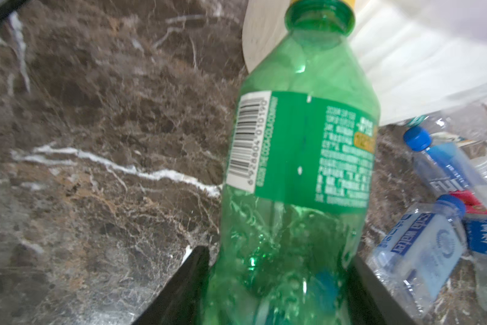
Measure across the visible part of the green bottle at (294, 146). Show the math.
Real size ~ 5.0 cm
Endpoints: (233, 137), (373, 159)
Size in the image = sqrt((373 - 233)**2 + (159 - 137)**2) = 142 px
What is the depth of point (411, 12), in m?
0.093
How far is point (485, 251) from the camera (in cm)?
29.7
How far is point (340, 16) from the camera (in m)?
0.085
